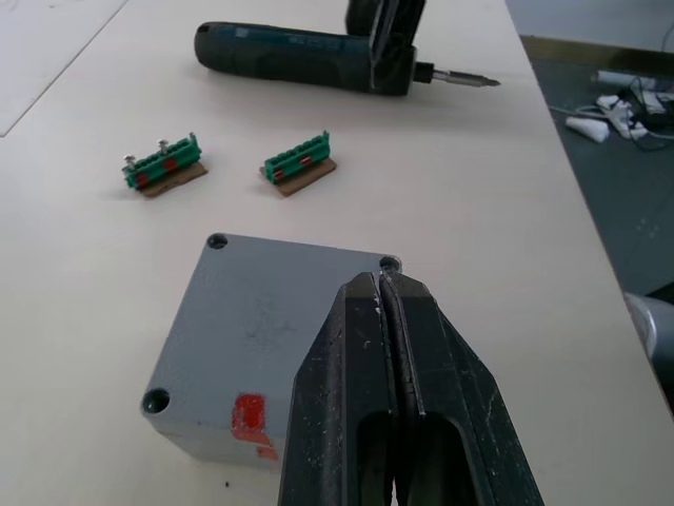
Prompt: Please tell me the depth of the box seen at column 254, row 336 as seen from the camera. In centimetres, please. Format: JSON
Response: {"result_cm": 13.1}

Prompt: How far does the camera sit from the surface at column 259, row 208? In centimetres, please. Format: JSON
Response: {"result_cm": 23.9}

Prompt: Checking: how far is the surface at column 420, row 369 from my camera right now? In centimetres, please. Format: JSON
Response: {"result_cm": 6.2}

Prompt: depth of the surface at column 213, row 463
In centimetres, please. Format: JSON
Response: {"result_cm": 15.3}

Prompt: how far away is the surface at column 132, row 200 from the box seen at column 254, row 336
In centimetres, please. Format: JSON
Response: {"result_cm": 15.1}

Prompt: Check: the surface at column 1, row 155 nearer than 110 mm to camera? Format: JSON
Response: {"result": false}

